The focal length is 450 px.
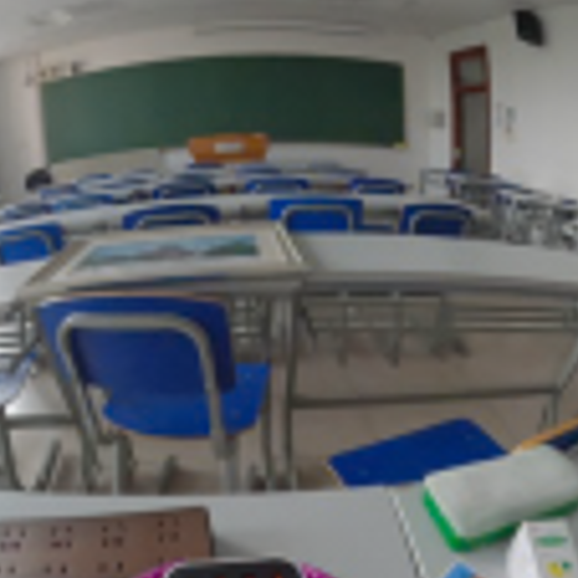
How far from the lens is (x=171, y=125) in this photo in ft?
20.260

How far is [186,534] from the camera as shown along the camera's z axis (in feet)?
0.915

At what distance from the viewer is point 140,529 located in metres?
0.280

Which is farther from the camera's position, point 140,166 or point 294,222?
point 140,166

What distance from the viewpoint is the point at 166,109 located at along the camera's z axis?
6.093 m

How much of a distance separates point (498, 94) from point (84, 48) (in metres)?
5.874

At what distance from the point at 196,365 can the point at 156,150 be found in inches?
243.50

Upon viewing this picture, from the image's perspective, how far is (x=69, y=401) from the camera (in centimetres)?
123.5

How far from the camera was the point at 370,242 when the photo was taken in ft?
4.093

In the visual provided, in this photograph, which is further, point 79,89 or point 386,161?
point 386,161

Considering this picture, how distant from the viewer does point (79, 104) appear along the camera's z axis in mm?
5853

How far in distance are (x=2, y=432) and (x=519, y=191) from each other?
15.274 ft

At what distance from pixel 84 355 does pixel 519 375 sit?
2.182 m

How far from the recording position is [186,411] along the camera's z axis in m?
0.982

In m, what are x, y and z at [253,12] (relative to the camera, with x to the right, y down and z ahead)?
(-0.355, -4.125, 5.577)

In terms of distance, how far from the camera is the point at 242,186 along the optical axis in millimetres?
2806

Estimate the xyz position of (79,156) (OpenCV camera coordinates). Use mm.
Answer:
(-3044, -2179, 6083)

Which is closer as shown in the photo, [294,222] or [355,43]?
[294,222]

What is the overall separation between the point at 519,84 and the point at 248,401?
18.139ft

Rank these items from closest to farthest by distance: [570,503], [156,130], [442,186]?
[570,503]
[442,186]
[156,130]

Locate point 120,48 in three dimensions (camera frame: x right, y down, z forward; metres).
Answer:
(-2.342, -3.844, 5.749)

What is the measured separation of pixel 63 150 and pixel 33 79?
56.55 inches

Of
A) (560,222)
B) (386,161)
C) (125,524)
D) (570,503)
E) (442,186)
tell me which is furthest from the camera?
(386,161)
